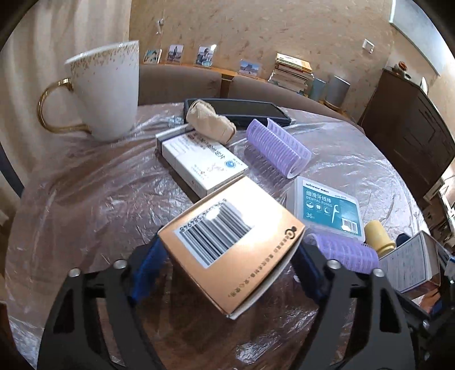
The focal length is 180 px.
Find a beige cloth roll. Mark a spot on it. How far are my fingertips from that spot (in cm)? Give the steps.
Where the fingertips would meet: pixel (225, 232), depth ≈ 13.1 cm
Beige cloth roll: pixel (210, 119), depth ≈ 16.2 cm
Forward = object depth − fingertip depth = 16.2 − 13.1 = 3.1 cm
Right of the fingertips ≈ -1.4 cm
Down from the fingertips ≈ -10.0 cm
Total distance = √(forward² + right² + down²) = √(3.1² + (-1.4)² + (-10.0)²) = 10.6 cm
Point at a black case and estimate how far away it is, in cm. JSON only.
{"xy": [242, 110], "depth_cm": 23.4}
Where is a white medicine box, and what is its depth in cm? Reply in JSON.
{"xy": [202, 165], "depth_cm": 15.1}
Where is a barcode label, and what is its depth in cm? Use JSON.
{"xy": [230, 245], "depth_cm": 8.2}
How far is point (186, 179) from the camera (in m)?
0.15
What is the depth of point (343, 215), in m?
0.13
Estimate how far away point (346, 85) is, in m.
0.82
